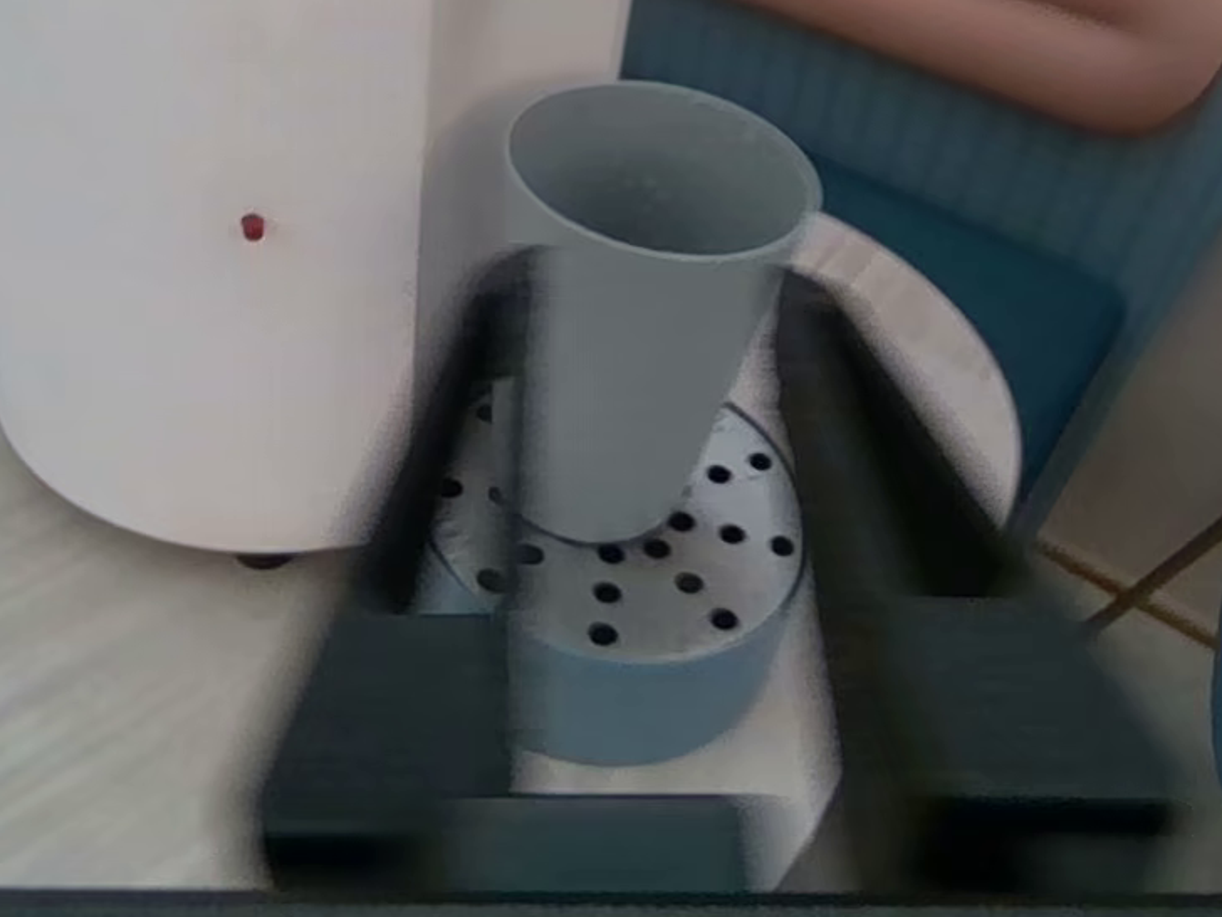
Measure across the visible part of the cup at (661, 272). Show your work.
True size ≈ 12.0 cm
Opposite edges: (661, 84), (661, 523)
Apparent size = 523 − 84 = 439 px
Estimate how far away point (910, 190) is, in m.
1.225
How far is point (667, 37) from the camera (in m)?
1.324
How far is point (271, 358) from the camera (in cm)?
28.8
